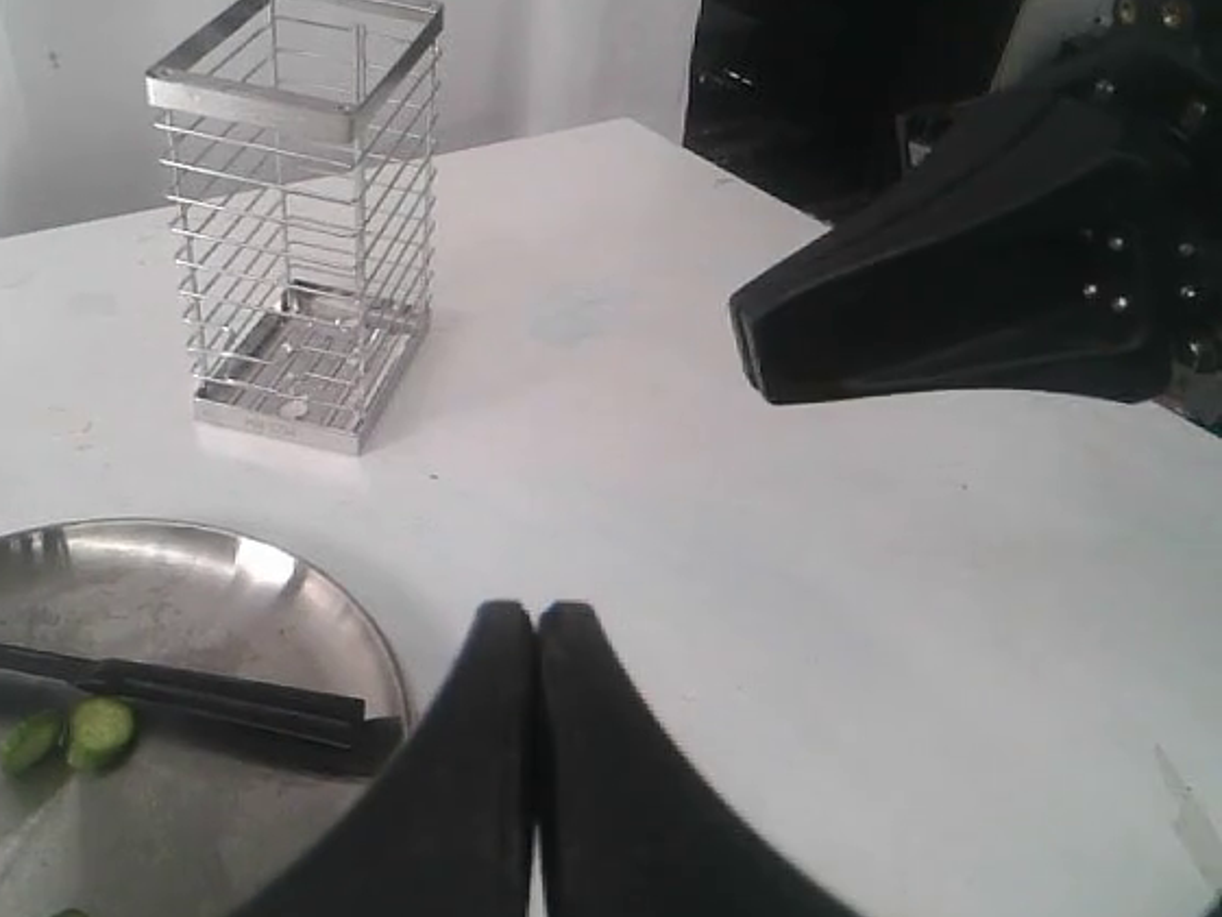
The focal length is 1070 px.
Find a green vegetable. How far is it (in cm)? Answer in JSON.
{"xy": [101, 719], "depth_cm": 43.8}
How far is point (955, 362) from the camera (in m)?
0.224
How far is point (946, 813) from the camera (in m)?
0.454
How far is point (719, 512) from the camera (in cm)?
60.8
